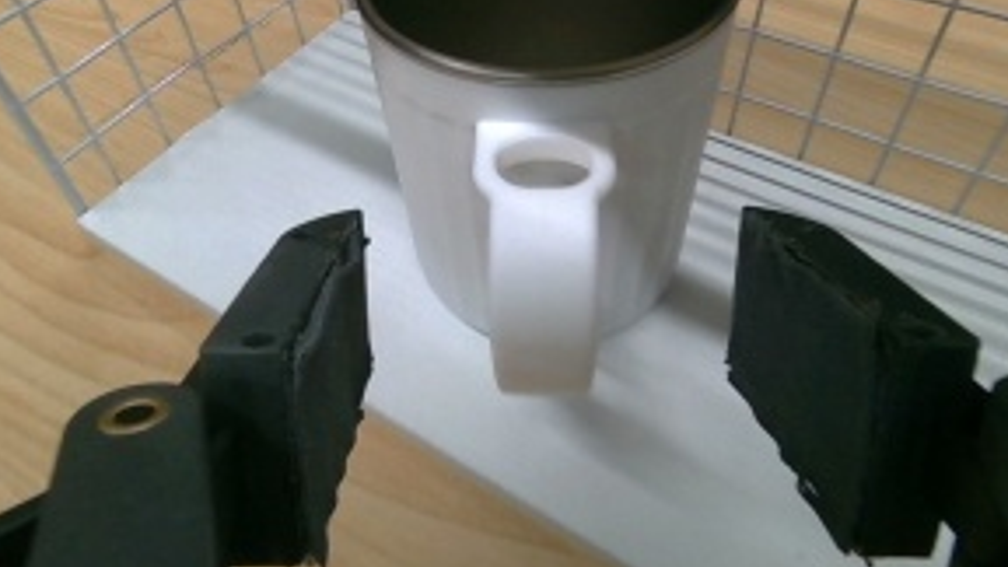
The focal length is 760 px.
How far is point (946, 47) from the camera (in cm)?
33.2
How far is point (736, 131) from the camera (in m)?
0.298
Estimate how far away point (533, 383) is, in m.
0.150
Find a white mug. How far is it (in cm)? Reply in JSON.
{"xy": [544, 124], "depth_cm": 14.9}
